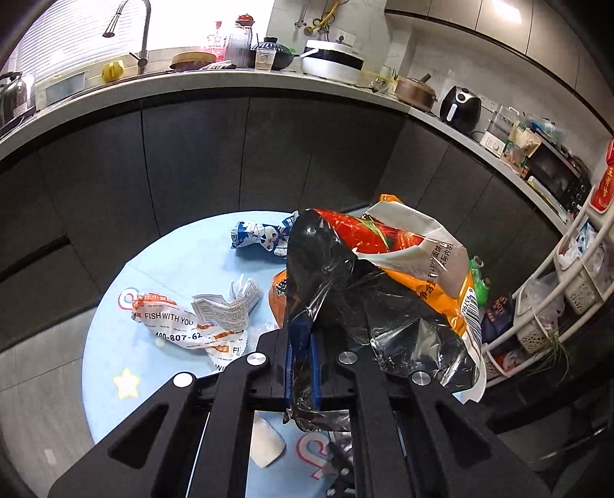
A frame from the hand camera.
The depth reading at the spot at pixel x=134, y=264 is 30.3 centimeters.
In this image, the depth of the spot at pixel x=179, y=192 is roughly 69.2 centimeters.
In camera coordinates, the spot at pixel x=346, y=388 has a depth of 6.5 centimeters.
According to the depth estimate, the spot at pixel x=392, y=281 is 10.7 centimeters from the camera.
